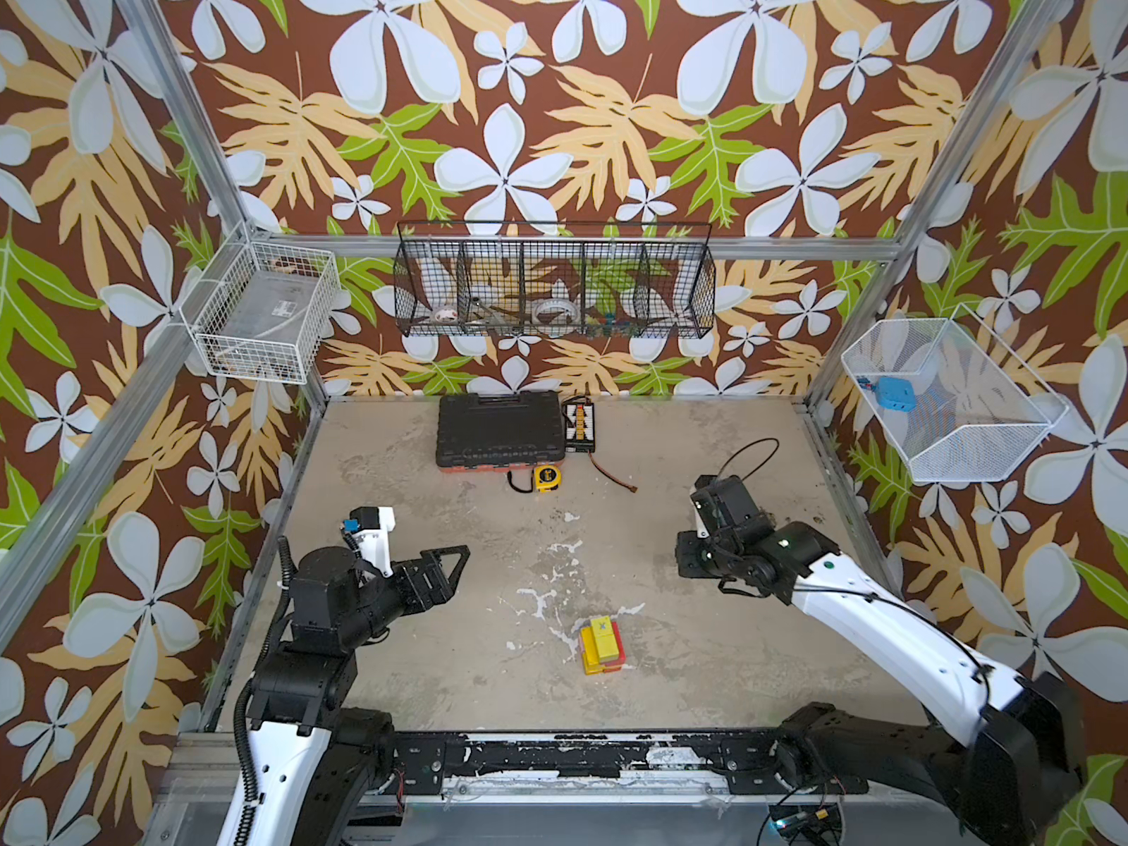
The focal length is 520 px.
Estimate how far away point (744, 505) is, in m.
0.62
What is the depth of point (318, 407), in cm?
125.0
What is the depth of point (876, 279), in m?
1.00
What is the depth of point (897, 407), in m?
0.86
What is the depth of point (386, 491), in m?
1.06
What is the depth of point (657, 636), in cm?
87.9
